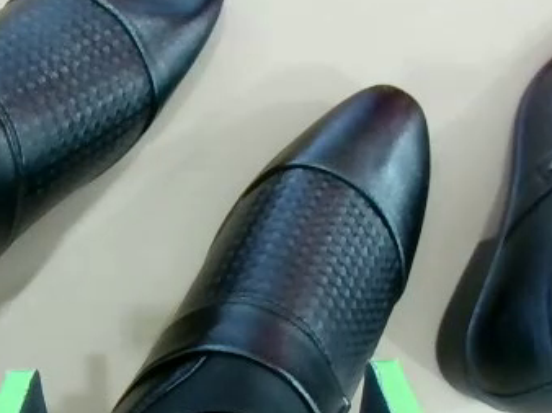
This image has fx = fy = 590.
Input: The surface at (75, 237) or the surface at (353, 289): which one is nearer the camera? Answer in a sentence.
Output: Between the surface at (75, 237) and the surface at (353, 289), the one that comes first in depth is the surface at (353, 289).
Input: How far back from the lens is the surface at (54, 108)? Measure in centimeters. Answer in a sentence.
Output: The scene depth at the surface at (54, 108) is 19.4cm.
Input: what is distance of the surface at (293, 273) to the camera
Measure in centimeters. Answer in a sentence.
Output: The depth of the surface at (293, 273) is 20.0cm.
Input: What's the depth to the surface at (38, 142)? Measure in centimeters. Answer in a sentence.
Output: The camera sees the surface at (38, 142) at a depth of 18.8cm.
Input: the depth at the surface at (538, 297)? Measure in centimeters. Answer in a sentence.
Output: The z-distance from the camera to the surface at (538, 297) is 23.2cm.
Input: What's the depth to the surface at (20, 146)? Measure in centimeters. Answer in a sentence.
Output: Seen from the camera, the surface at (20, 146) lies at a depth of 18.0cm.
